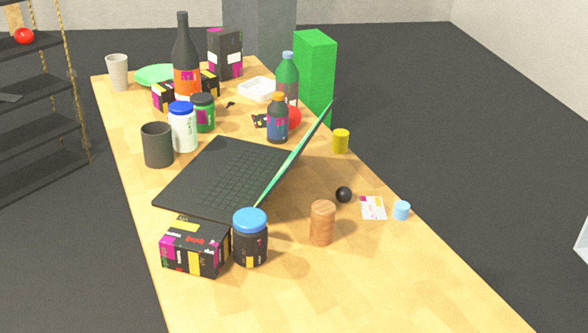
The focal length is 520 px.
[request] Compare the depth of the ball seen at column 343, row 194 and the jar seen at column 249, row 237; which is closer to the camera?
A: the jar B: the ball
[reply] A: the jar
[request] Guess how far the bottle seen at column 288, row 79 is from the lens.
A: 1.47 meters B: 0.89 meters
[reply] A: 1.47 meters
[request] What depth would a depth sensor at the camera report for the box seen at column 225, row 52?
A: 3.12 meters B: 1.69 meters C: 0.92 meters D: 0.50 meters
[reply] B: 1.69 meters
